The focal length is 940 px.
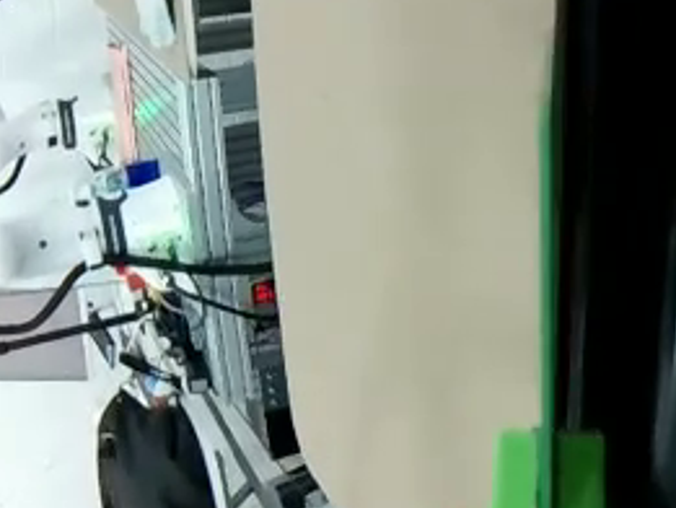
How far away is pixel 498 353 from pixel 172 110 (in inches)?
52.78

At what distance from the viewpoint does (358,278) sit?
0.435 metres

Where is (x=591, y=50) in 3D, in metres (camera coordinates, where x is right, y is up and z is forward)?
(0.052, 0.043, 0.186)

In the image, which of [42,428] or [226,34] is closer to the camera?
[226,34]

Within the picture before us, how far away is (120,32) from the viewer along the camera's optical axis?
2.046m

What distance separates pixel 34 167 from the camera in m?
2.268

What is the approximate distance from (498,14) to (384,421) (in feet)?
0.773

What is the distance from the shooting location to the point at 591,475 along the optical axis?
12.9 cm

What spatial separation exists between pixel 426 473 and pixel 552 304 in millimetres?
219

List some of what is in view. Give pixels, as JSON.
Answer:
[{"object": "board", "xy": [547, 239]}]

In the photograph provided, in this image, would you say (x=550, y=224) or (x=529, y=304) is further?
(x=529, y=304)

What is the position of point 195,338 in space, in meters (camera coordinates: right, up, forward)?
(-0.271, -0.157, 1.736)

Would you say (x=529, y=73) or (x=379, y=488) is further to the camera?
(x=379, y=488)

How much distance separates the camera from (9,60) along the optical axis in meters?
2.557

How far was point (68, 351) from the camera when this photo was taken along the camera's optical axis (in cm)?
280.8

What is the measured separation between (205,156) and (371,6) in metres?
1.164

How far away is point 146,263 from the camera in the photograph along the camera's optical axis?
1.542m

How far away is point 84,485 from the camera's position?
2.889 meters
